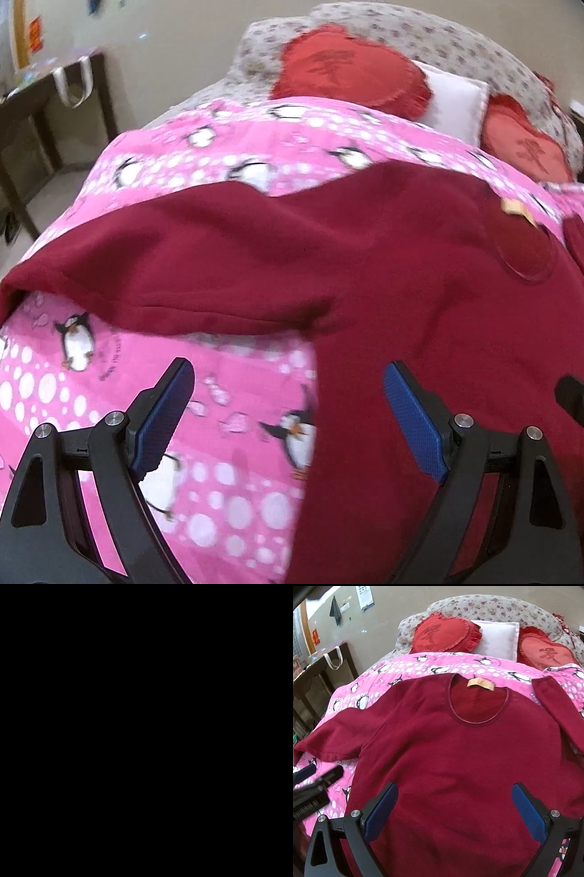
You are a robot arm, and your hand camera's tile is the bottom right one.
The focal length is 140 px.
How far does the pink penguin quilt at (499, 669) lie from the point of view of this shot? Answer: about 28.0 centimetres
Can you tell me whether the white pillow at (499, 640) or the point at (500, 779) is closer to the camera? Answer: the point at (500, 779)
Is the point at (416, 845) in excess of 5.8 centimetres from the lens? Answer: yes
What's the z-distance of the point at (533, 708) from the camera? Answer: about 19.4 centimetres
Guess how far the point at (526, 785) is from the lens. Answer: about 14.2 centimetres
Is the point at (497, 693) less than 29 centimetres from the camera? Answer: yes
